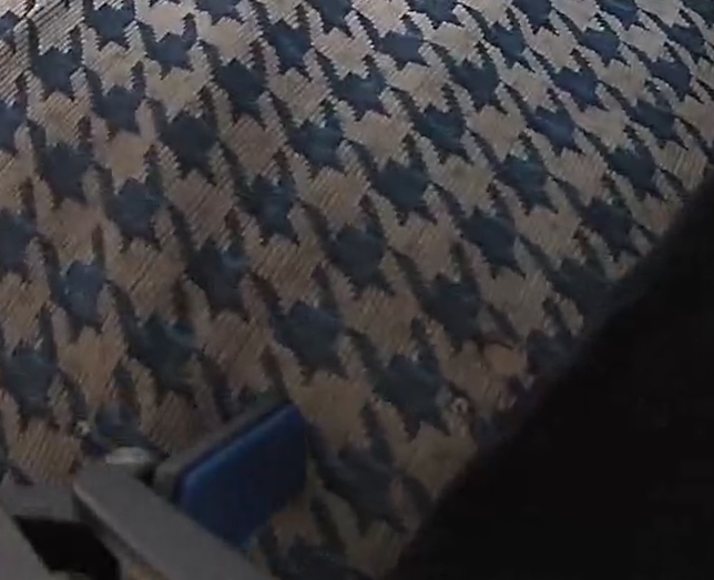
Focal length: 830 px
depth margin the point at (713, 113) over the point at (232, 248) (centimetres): 4.2
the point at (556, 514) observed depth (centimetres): 15.3
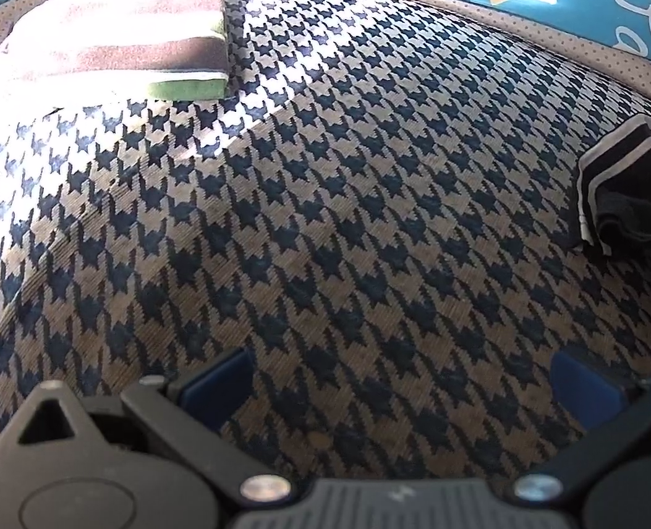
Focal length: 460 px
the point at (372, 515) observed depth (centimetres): 5.6
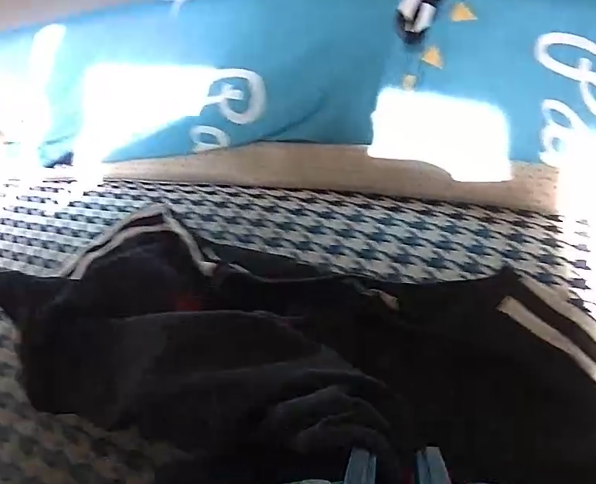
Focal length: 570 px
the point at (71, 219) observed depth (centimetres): 52.5
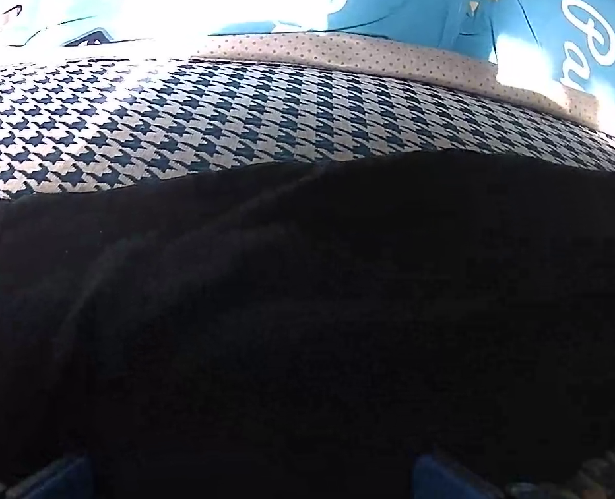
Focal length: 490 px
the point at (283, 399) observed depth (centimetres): 15.6
